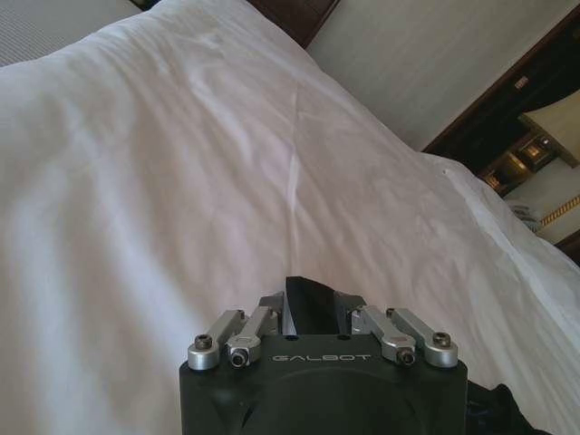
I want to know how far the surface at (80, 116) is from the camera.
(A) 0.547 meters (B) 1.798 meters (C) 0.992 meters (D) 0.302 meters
D
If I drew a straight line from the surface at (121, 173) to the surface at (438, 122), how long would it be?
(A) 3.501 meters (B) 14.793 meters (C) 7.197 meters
A
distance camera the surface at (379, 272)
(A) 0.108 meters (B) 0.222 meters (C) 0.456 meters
C
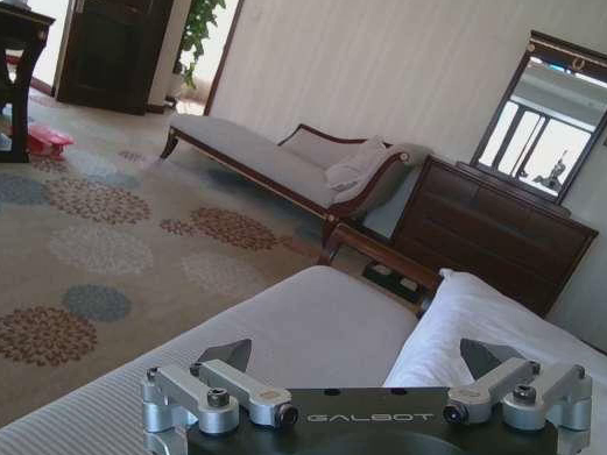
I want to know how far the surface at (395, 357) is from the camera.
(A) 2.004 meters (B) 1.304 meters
B
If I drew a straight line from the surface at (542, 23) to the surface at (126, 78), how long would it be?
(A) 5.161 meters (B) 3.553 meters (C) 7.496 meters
B
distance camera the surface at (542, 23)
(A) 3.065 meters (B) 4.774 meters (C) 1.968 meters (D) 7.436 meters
A
